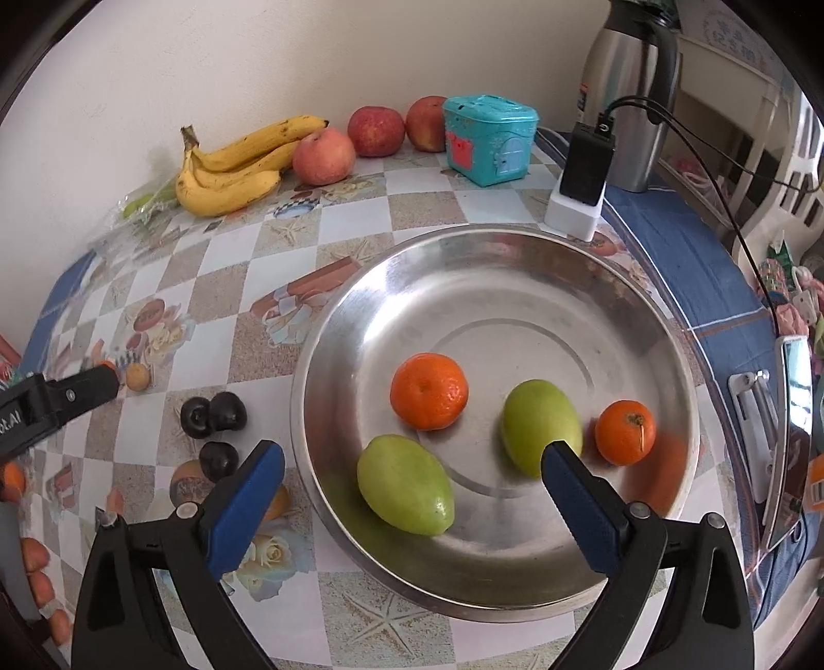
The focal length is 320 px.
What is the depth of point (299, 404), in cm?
15.1
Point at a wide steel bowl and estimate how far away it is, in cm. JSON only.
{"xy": [516, 303], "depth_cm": 20.9}
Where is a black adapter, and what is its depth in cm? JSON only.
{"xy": [587, 159], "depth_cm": 18.8}
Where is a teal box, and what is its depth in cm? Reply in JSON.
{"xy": [490, 131], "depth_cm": 22.9}
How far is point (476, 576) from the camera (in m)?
0.12
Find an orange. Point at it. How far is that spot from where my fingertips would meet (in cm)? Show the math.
Where the fingertips would meet: pixel (413, 441), depth ≈ 12.9 cm
Orange: pixel (430, 389), depth ≈ 14.9 cm
Forward = object depth - fingertip depth = 14.9 - 12.9 = 2.0 cm
Right of the fingertips ≈ 0.8 cm
Down from the fingertips ≈ -2.0 cm
Distance = sqrt(forward^2 + right^2 + down^2) = sqrt(2.0^2 + 0.8^2 + (-2.0)^2) = 2.9 cm
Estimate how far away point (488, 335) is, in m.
0.20
